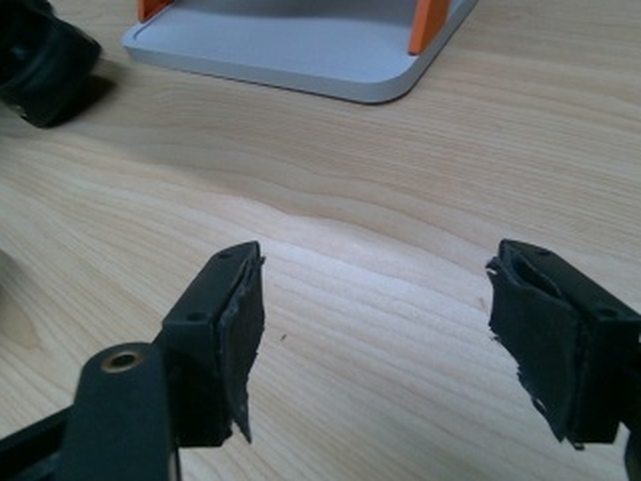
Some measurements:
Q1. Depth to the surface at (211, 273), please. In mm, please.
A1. ~87 mm

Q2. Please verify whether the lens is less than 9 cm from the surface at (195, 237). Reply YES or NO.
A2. NO

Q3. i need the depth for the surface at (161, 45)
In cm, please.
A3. ~32.4 cm

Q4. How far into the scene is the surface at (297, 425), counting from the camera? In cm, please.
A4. ~14.7 cm

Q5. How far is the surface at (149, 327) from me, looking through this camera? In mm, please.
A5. ~186 mm

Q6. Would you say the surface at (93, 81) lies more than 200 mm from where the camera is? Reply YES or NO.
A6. YES

